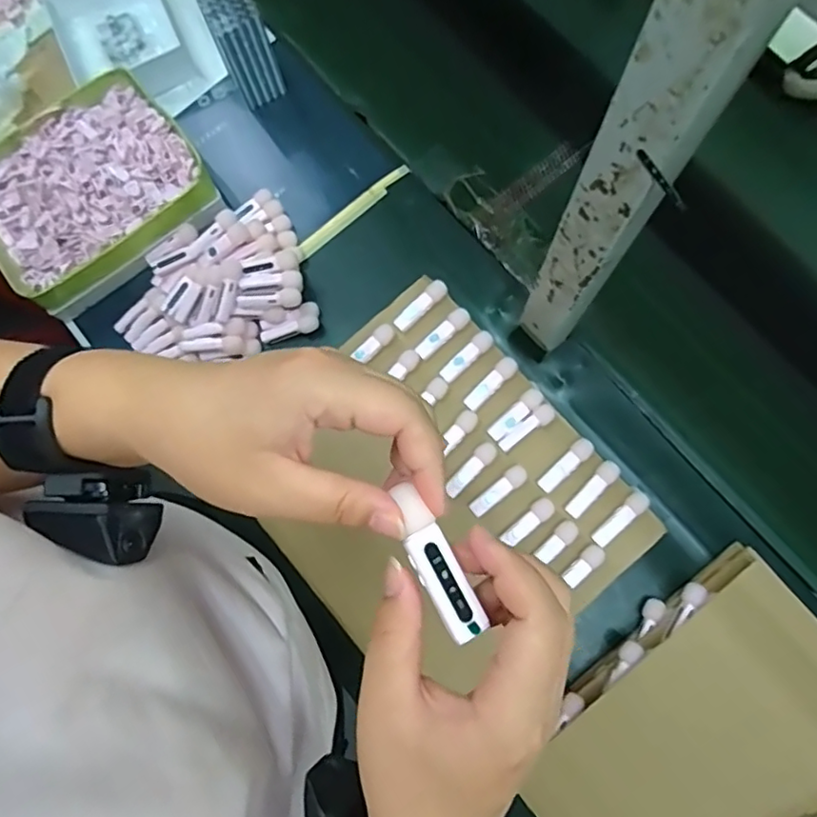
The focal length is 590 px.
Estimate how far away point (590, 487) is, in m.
0.558
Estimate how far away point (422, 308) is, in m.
0.596
